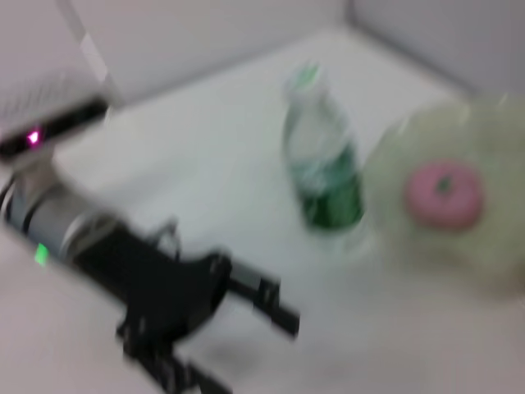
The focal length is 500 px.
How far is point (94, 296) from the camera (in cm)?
47.9
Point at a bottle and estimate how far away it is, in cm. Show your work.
Pixel: (320, 147)
Edge pixels: (284, 160), (352, 138)
Size in pixels = sqrt((352 - 284)^2 + (160 - 138)^2) = 71 px
Physical size: about 5.7 cm
Distance from the camera = focal length * physical size / size in pixels = 500 * 5.7 / 71 = 40.1 cm
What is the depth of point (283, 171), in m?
0.555
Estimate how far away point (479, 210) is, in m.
0.426
